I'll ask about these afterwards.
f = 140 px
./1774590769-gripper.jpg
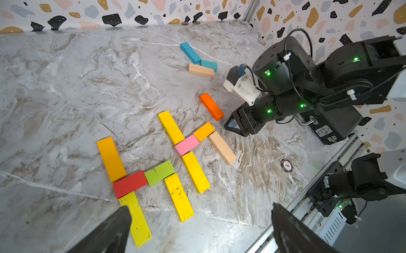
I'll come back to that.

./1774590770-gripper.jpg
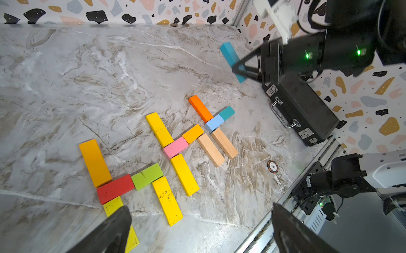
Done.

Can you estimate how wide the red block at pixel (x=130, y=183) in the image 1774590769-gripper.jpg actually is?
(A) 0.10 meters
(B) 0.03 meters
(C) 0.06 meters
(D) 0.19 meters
B

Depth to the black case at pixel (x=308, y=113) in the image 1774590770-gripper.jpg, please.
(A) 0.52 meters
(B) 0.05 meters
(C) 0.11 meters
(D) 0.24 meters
A

